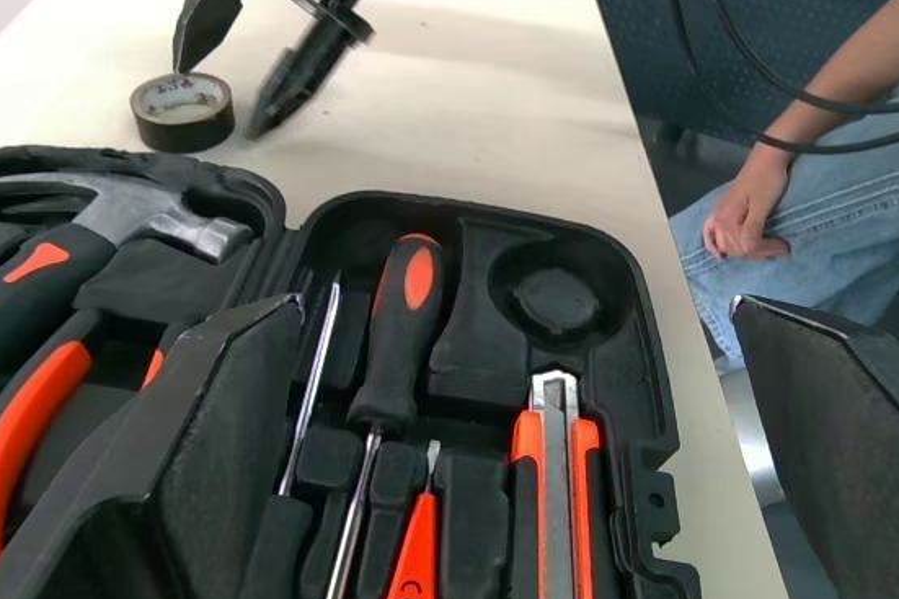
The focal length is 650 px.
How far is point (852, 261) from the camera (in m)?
0.74
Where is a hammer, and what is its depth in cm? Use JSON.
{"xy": [5, 310], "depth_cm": 21.5}
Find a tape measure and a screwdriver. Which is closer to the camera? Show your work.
Tape measure: at (183, 111), depth ≈ 32.1 cm
Screwdriver: at (405, 314), depth ≈ 23.6 cm
Comparison: 23.6 < 32.1
Answer: screwdriver
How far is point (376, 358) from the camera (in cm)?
22.5
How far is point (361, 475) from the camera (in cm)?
19.8
